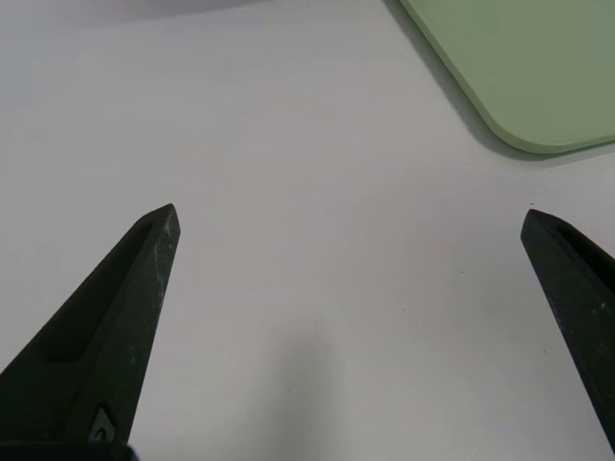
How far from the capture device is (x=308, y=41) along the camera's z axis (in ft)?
1.161

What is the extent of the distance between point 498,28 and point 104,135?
301mm

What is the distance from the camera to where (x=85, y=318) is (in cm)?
8.2

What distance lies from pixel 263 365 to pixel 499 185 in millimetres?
172

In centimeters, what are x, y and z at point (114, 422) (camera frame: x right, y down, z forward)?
(-3.3, 3.3, 8.0)

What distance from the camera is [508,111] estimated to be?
306mm

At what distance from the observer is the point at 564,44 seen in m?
0.348

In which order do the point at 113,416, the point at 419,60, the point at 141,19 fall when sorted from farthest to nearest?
the point at 141,19, the point at 419,60, the point at 113,416

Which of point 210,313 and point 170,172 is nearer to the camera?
point 210,313

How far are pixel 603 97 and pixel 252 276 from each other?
26.9 centimetres

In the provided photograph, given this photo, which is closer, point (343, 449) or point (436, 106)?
point (343, 449)

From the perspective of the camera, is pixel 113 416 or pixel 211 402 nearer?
pixel 113 416

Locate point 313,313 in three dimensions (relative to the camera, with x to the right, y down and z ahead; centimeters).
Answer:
(0.3, 4.1, 22.9)

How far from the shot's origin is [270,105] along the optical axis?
1.029 feet

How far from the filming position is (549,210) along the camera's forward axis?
26.3 centimetres

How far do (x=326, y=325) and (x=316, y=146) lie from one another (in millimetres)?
119

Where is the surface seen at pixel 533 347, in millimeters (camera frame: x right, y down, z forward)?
(108, 56, 218)

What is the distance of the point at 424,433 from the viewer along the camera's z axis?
7.77 inches

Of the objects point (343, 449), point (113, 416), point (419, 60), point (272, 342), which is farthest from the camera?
point (419, 60)

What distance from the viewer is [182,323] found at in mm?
227

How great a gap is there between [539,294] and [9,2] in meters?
0.455

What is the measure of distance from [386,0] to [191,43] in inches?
6.48

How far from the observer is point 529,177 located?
277 mm
